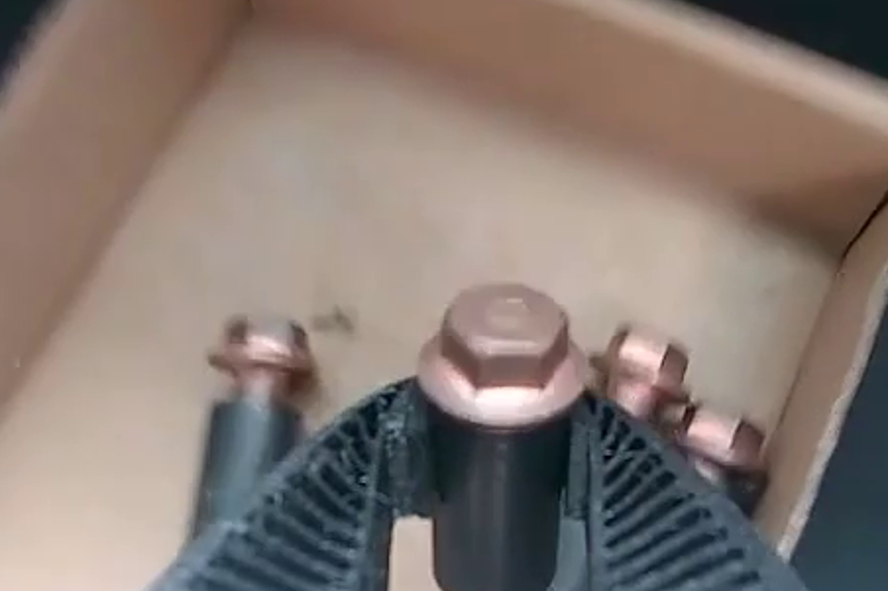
- To reach the cardboard box at (307,97), which vertical direction in the picture must the copper bolt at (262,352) travel?
- Up
- Is the copper bolt narrow enough for a parallel gripper with a 9 mm stroke? True or false?
- False
- which direction does the cardboard box at (307,97) have to move sideways to be centered in the pic?
- Right
